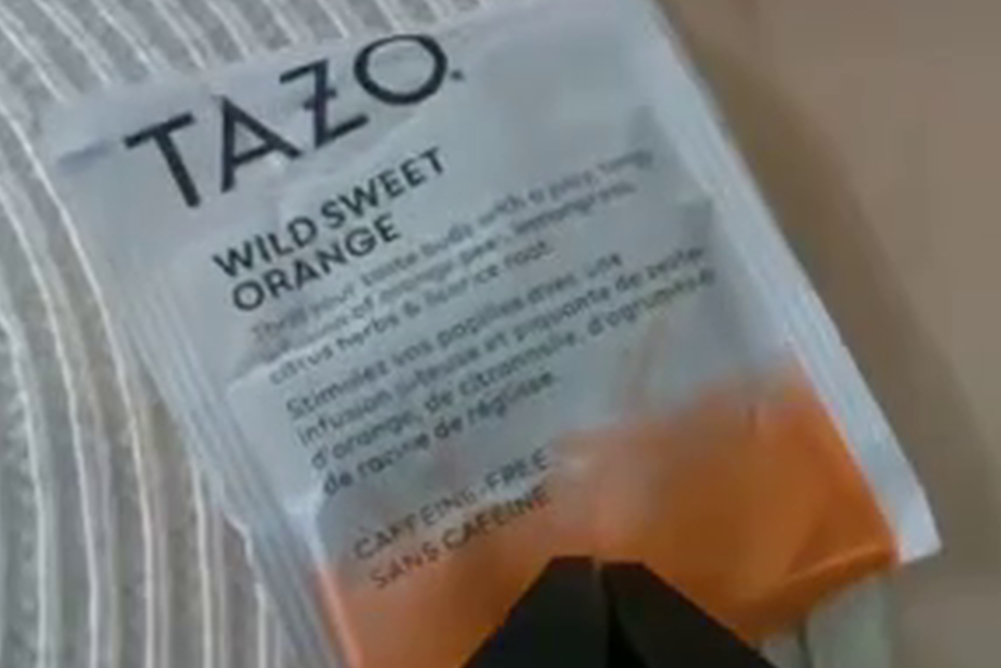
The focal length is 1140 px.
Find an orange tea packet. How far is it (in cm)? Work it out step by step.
Pixel: (474, 351)
Endpoints: (214, 472), (762, 198)
Size in pixels = √((762 - 214)² + (472 - 198)²) = 613 px
Actual size ≈ 6.6 cm
Distance from the camera = focal length · actual size / size in pixels = 1140 · 6.6 / 613 = 12.3 cm
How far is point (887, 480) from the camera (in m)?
0.117
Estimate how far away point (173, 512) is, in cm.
11.1
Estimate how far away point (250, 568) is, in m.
0.111
